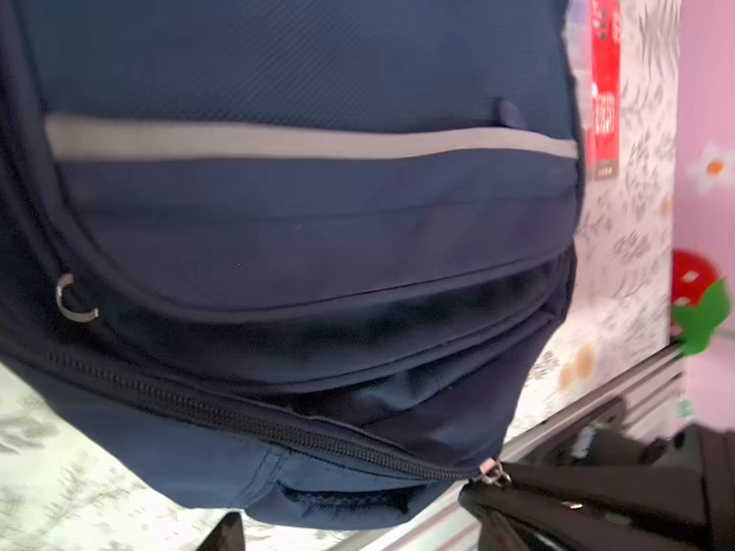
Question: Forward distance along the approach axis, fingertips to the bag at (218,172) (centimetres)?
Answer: 6.8 centimetres

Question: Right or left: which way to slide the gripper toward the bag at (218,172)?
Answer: left

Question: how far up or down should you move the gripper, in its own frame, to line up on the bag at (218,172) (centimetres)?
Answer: 6.9 centimetres up

